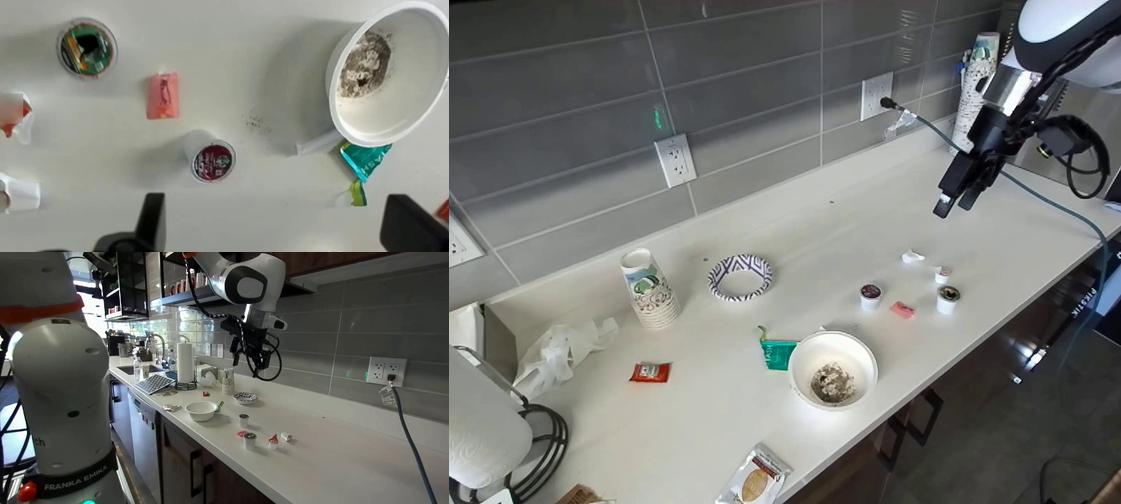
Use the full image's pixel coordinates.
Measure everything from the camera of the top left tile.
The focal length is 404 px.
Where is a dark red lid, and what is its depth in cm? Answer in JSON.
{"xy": [215, 161], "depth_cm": 40.7}
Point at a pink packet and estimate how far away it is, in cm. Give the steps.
Pixel: (163, 97)
Edges: (161, 72), (163, 118)
Span in the image = √((163 - 161)² + (118 - 72)²) = 46 px
True span ≈ 4.7 cm
Depth = focal length · true span / span in the image = 404 · 4.7 / 46 = 41.3 cm
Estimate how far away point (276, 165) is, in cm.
49.2
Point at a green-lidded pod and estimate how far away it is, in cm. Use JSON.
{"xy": [87, 48], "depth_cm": 32.0}
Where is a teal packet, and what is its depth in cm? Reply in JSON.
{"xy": [365, 161], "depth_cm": 52.7}
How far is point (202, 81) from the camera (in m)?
0.41
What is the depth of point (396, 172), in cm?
56.3
